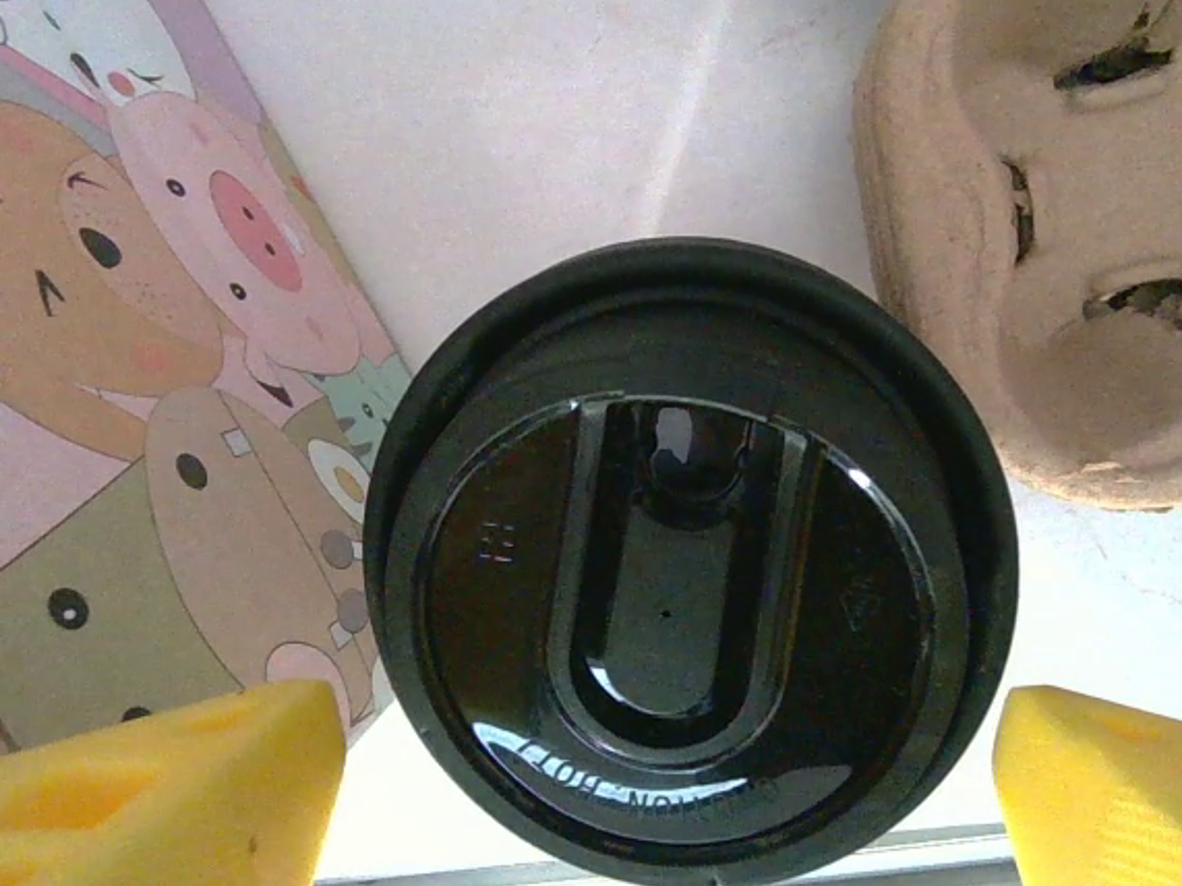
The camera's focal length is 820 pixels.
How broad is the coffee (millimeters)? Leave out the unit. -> 80
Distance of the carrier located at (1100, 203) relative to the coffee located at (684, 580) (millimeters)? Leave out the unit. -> 123
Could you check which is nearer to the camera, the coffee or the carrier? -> coffee
